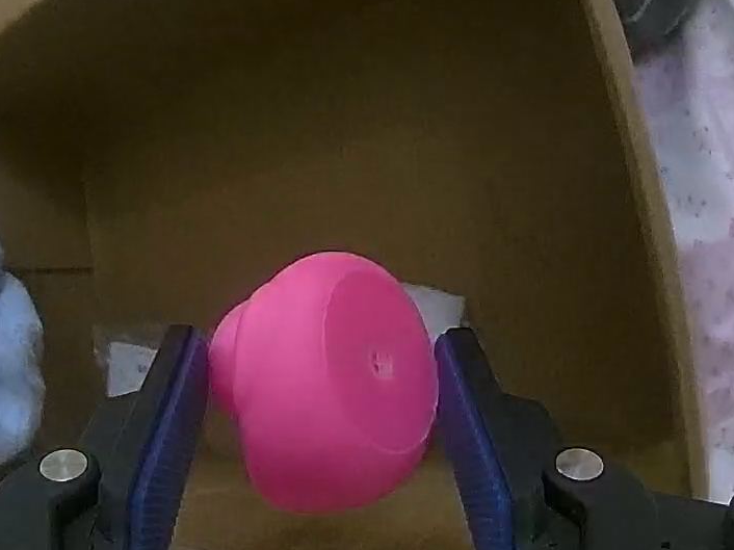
What's the pink squishy toy's width, in millimetres?
39
depth from camera for the pink squishy toy
(Unit: millimetres)
93
